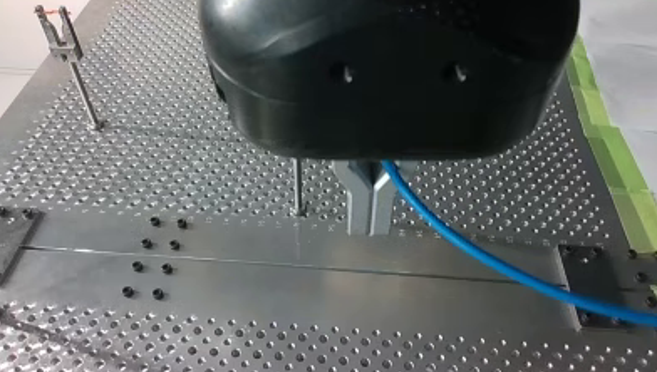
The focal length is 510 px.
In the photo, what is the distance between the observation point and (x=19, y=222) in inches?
22.19

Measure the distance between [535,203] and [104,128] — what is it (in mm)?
556

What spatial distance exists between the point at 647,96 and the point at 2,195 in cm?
88.4

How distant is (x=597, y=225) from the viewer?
1.930ft

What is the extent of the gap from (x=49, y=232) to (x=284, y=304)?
0.275m

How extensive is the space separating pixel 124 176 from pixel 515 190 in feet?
1.560

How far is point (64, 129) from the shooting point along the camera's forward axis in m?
0.675

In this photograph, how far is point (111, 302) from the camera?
1.655ft

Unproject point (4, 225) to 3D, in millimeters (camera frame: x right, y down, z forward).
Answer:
(-354, 43, 560)

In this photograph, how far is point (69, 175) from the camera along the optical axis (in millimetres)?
621

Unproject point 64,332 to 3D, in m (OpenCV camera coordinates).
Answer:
(-0.249, 0.138, 0.482)

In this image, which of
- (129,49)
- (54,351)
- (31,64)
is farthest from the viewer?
(31,64)

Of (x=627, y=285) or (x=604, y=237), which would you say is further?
(x=604, y=237)

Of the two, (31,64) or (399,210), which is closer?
(399,210)

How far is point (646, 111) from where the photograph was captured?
0.738 meters

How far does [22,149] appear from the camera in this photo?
0.646 meters

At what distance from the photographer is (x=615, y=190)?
62.8 cm

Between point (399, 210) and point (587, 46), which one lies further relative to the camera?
point (587, 46)

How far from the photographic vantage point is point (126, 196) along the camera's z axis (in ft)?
1.968

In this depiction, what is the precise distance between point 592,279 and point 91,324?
50.6cm

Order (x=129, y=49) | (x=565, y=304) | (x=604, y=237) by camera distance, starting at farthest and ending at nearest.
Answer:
(x=129, y=49) → (x=604, y=237) → (x=565, y=304)

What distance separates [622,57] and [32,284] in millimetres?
894

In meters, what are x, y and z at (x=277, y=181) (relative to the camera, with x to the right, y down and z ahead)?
(-0.062, -0.005, 0.622)
